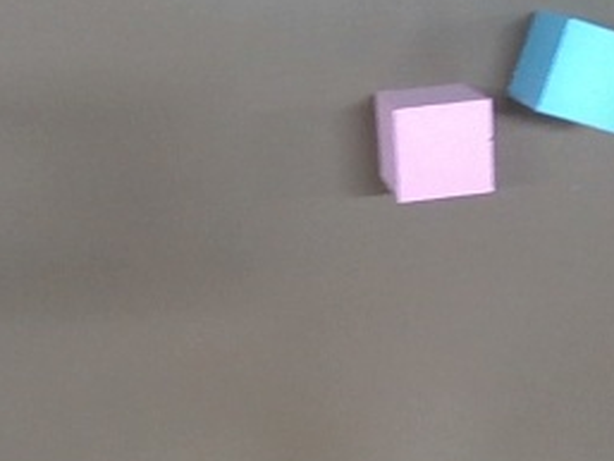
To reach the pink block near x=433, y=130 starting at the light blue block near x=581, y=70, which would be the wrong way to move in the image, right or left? Right
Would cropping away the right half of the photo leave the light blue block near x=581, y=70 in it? No
